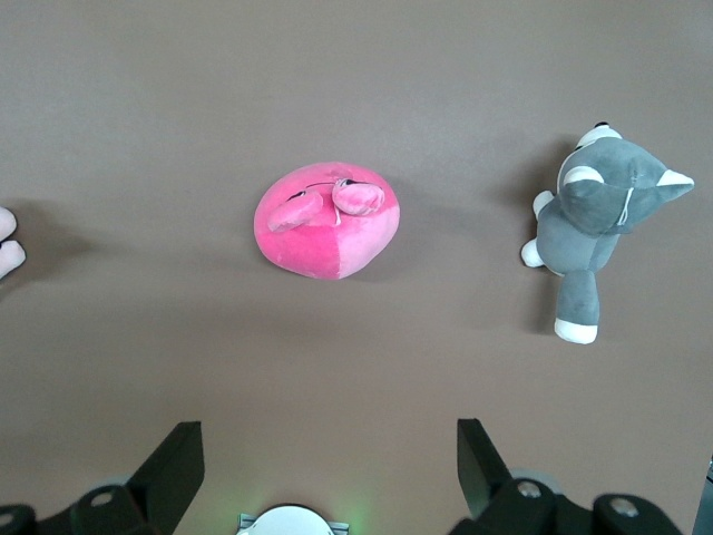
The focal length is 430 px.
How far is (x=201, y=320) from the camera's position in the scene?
0.660m

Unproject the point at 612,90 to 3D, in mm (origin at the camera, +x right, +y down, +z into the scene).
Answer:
(357, -252, 602)

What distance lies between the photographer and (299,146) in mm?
617

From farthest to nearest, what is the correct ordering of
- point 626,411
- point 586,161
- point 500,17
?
point 626,411, point 500,17, point 586,161

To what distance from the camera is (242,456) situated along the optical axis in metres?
0.699

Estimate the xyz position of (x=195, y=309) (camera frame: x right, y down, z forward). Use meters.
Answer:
(-0.250, 0.061, 0.658)

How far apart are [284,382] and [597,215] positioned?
1.630ft

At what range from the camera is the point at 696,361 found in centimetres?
67.0

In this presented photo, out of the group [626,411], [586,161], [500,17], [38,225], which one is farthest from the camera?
[626,411]

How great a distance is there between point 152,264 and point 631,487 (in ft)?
2.787

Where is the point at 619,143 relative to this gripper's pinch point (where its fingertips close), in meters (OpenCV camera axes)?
(0.312, -0.205, 0.329)

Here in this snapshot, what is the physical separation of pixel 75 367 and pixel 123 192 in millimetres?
289

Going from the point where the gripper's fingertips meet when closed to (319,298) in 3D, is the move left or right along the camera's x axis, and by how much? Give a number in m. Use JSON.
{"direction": "left", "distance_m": 0.050}

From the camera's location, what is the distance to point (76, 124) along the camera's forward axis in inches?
24.02

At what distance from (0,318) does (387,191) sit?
0.624 meters

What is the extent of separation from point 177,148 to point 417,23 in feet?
1.245

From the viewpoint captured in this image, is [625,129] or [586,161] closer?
[586,161]

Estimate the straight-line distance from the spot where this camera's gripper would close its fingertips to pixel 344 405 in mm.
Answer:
543

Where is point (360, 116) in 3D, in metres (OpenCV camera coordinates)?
(0.002, -0.216, 0.610)

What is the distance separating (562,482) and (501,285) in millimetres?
353

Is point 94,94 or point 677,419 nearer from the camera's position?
point 94,94

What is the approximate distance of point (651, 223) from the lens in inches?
24.95

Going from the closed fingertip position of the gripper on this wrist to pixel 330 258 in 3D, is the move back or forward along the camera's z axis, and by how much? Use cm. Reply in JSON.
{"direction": "forward", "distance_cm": 35.1}

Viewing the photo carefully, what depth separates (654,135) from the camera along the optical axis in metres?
0.612

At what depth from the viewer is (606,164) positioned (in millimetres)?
482

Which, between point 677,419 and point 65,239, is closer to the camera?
point 65,239

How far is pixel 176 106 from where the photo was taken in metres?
0.607
